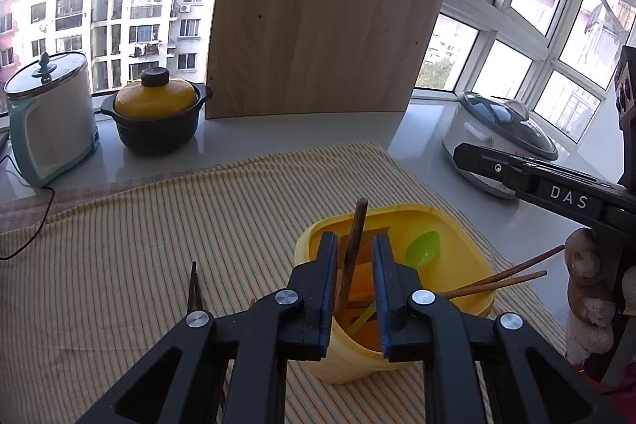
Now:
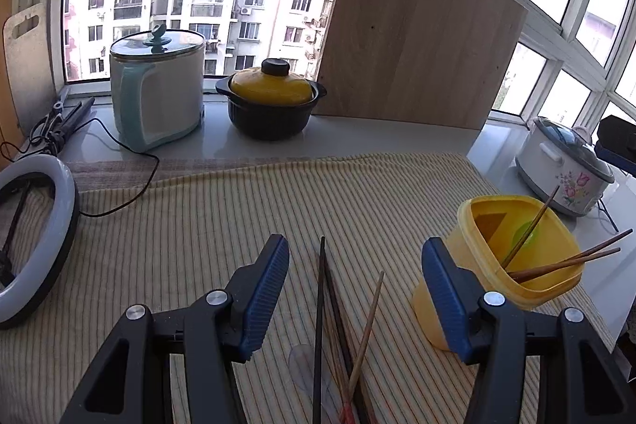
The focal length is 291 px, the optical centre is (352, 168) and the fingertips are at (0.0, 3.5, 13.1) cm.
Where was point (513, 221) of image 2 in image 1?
[403, 234]
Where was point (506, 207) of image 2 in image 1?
[388, 221]
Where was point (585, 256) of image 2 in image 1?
[493, 281]
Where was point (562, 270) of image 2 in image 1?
[469, 297]
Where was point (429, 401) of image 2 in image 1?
out of view
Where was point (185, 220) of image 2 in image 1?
[74, 255]
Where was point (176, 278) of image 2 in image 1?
[68, 314]
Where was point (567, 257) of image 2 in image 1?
[475, 277]
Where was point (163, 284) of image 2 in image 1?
[59, 322]
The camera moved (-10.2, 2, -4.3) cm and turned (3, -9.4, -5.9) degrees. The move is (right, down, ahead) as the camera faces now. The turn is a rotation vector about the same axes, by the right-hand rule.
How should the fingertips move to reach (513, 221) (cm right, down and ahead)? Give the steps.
Same point in image 1: (403, 234)
Lens distortion: too large to triangulate
Depth by eye ~ 28.4 cm
Right of the camera ~ 17.9 cm
Down from the camera ~ 5.8 cm
Offset = (right, down, depth) - fingertips = (17.9, 5.8, 28.4) - (0.0, 3.5, 13.1) = (17.9, 2.3, 15.3) cm
Would closing now pinch that exact spot? no
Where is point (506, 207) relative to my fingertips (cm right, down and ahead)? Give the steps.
Same point in image 1: (388, 221)
Lens distortion: too large to triangulate
Depth by eye ~ 27.3 cm
Right of the camera ~ 16.1 cm
Down from the camera ~ 4.1 cm
Offset = (right, down, depth) - fingertips = (16.1, 4.1, 27.3) - (0.0, 3.5, 13.1) = (16.1, 0.6, 14.2) cm
Would closing now pinch that exact spot? no
